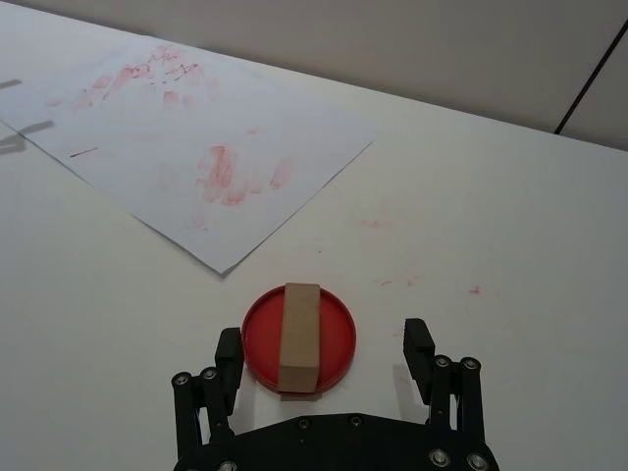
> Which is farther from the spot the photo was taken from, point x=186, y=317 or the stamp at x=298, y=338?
point x=186, y=317
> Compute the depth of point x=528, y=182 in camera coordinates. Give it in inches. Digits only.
12.7
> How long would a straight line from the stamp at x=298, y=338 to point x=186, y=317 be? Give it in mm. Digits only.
79
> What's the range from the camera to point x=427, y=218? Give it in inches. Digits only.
11.3
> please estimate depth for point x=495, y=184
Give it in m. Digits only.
0.316
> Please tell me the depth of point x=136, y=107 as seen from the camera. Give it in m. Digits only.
0.338
